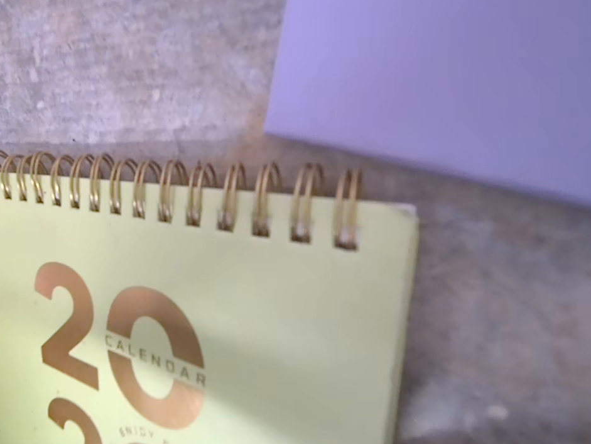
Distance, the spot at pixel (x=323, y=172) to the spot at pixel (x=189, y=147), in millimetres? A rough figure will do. about 36 mm
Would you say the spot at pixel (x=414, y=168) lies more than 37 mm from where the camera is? yes
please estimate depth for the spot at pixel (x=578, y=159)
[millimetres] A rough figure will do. about 81 mm
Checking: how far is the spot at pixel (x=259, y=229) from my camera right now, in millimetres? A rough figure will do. about 86 mm
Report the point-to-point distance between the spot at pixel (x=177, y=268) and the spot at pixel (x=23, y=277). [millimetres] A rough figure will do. about 64 mm
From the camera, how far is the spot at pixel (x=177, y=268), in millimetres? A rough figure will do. about 94 mm
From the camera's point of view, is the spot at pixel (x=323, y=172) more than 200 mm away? no
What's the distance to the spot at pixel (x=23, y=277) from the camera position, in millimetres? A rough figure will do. about 118 mm
